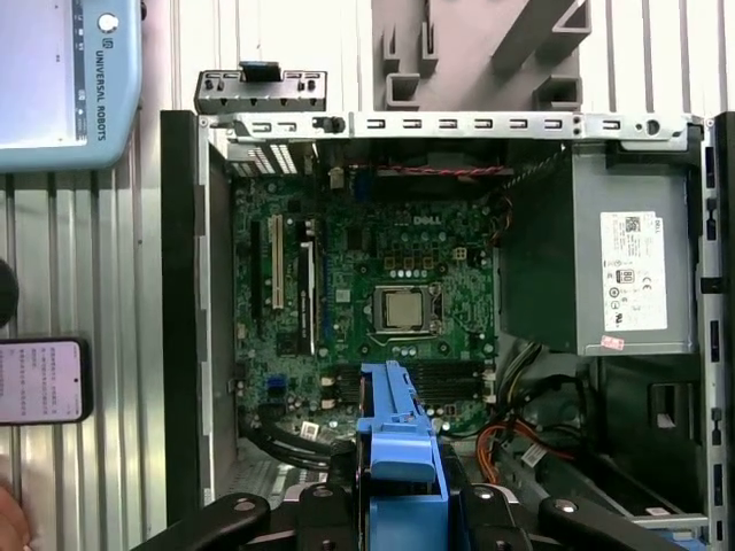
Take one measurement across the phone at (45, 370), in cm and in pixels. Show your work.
Actual size: about 7.8 cm
Edges: (45, 339), (45, 423)
Size in pixels = 423 - 339 = 84 px
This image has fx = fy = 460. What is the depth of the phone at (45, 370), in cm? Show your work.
Distance = focal length * actual size / size in pixels = 460 * 7.8 / 84 = 42.7 cm
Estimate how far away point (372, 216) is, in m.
0.43
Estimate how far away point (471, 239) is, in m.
0.43
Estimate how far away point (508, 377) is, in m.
0.42
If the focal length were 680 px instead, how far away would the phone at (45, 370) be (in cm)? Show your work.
Distance = focal length * actual size / size in pixels = 680 * 7.8 / 84 = 63.1 cm
